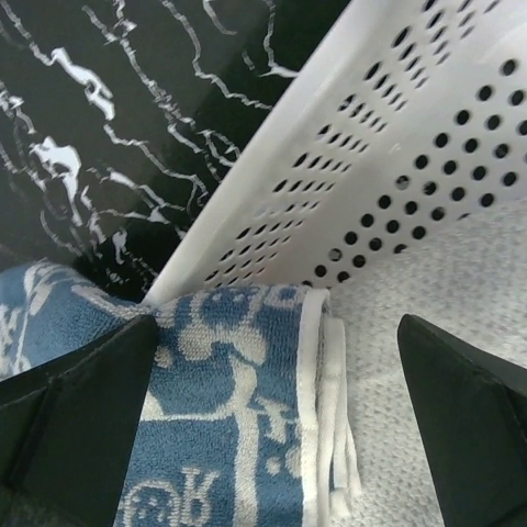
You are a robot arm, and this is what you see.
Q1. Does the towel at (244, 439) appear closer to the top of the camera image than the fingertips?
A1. No.

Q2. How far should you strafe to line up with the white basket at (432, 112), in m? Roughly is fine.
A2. 0.07 m to the right to line up with the white basket at (432, 112).

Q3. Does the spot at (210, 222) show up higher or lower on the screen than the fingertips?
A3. In the image, the spot at (210, 222) appears higher than the fingertips.

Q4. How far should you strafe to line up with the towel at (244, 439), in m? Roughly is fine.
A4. 0.01 m to the left to line up with the towel at (244, 439).

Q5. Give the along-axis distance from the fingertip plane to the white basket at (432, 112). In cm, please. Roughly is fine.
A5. 9 cm along the approach axis.

